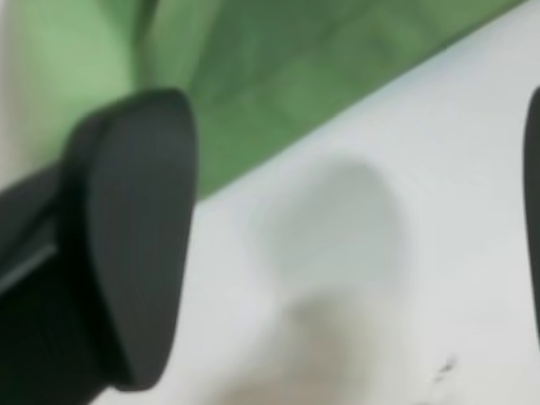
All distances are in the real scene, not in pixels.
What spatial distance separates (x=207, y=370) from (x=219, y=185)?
0.155 feet

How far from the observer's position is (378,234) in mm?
178

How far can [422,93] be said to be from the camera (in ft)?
0.59

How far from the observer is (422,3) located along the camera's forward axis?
0.18 meters

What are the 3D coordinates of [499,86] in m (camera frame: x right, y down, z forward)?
(0.060, -0.030, 0.175)

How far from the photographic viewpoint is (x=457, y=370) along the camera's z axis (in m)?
0.17

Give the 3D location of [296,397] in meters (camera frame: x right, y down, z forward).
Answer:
(0.008, 0.048, 0.176)

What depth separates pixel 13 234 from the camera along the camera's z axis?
84 mm

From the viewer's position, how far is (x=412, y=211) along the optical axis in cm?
17.7

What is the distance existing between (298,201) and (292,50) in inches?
1.61

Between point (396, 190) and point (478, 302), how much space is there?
3.5 centimetres

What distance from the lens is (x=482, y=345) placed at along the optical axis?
16.9 cm

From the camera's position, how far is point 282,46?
189 mm

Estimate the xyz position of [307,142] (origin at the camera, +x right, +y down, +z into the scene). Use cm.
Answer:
(1.1, -1.6, 18.5)

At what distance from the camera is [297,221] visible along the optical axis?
0.18 m
